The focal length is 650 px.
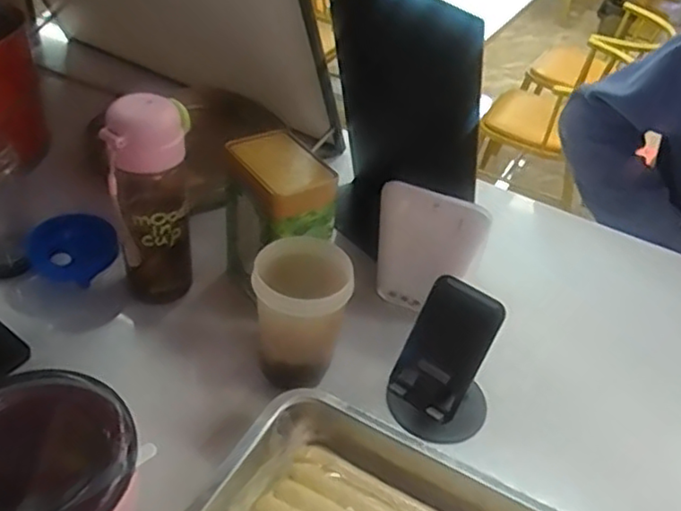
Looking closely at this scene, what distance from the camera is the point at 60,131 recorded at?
0.91 m

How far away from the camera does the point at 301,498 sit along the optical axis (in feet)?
1.70

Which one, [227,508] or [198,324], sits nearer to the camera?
[227,508]

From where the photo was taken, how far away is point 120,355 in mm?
643

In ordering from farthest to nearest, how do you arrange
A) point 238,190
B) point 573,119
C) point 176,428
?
point 573,119, point 238,190, point 176,428

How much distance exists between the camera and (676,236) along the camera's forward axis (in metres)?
0.92

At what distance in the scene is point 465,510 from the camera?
52.6 cm

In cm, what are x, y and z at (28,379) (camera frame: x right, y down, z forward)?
(-23.5, 9.3, 48.7)

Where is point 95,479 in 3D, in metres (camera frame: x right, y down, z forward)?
(-0.167, 0.153, 0.443)

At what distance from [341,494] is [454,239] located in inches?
10.57

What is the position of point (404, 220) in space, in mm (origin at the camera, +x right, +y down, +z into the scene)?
(65, -36, 661)

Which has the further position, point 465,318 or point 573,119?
point 573,119

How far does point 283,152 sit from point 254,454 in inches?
11.67

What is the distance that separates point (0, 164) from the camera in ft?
2.04

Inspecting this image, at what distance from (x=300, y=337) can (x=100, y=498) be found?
210 mm

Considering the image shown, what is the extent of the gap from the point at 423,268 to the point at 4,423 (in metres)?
0.41

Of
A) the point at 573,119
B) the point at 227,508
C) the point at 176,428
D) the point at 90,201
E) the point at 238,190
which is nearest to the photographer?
the point at 227,508

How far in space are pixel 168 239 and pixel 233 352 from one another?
0.429 ft

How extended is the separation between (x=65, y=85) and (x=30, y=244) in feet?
1.46

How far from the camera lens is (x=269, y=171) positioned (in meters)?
0.63

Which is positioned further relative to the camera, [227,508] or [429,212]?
[429,212]

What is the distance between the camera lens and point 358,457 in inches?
21.76

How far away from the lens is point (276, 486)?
52.8 cm
